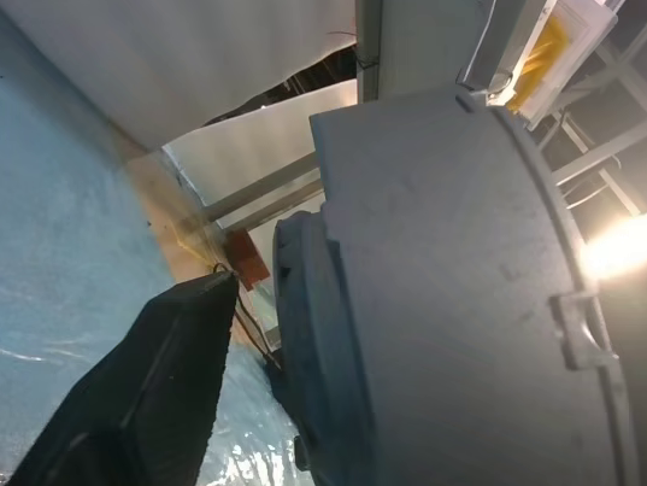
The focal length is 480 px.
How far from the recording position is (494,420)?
6.3 centimetres

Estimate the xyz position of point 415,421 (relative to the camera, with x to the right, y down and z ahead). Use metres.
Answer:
(0.012, 0.024, 0.063)

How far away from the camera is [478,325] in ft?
0.216

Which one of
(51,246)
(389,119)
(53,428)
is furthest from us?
(51,246)

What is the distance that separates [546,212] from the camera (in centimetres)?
7.0

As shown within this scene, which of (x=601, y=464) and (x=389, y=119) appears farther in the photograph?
(x=389, y=119)

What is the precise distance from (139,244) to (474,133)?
0.538m

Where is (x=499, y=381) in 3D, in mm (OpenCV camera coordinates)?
(24, 19, 64)

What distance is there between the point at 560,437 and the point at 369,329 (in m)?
0.030

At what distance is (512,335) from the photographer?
6.6 centimetres

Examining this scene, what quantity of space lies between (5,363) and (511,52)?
0.465 metres

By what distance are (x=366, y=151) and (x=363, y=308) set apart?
0.091 feet

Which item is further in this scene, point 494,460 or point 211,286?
point 211,286

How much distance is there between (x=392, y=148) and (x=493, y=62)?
435 millimetres

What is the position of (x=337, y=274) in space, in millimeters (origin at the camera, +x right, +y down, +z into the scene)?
(2, 5, 70)

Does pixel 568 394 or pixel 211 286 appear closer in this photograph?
pixel 568 394

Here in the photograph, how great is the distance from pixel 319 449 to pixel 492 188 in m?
0.048

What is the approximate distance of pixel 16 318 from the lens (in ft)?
0.876

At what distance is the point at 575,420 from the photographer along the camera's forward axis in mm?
63

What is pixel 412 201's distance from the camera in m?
0.073

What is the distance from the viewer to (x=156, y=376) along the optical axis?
0.066 metres

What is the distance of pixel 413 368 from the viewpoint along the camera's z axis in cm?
6.4

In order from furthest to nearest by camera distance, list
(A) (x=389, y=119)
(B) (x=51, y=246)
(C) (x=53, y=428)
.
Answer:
(B) (x=51, y=246), (A) (x=389, y=119), (C) (x=53, y=428)
